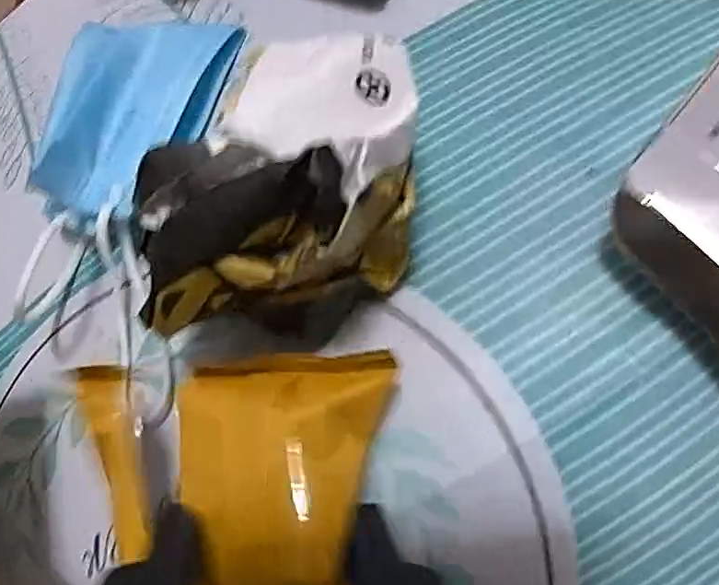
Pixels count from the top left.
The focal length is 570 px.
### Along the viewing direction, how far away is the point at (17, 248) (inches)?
7.3 inches.

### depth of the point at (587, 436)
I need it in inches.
4.7 inches.

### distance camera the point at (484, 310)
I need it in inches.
5.3 inches.

